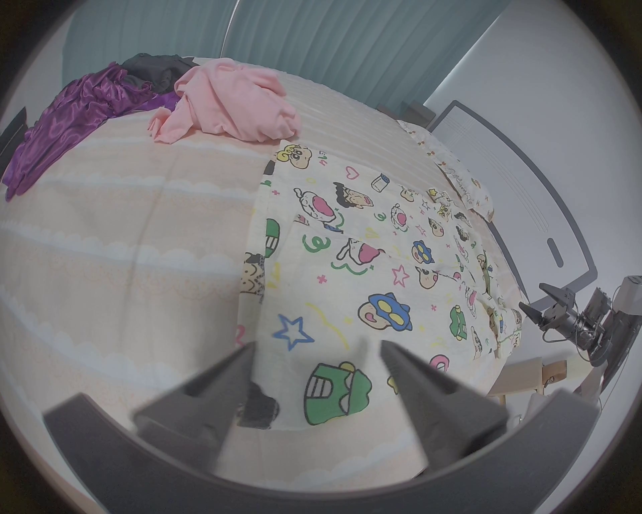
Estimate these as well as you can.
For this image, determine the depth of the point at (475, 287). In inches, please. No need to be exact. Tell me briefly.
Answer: The distance from the camera to the point at (475, 287) is 10 in.
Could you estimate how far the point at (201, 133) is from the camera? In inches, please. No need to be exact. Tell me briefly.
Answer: Along the camera's viewing axis, the point at (201, 133) is 7 in out.
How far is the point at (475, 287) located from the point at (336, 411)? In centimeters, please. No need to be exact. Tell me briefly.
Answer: The Euclidean distance from the point at (475, 287) to the point at (336, 411) measures 34 cm.
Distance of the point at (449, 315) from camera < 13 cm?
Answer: No.
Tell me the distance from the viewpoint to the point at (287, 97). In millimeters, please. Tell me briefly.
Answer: From where the picture was taken, the point at (287, 97) is about 364 mm away.
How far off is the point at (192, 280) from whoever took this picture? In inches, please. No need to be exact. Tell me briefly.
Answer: Along the camera's viewing axis, the point at (192, 280) is 4 in out.
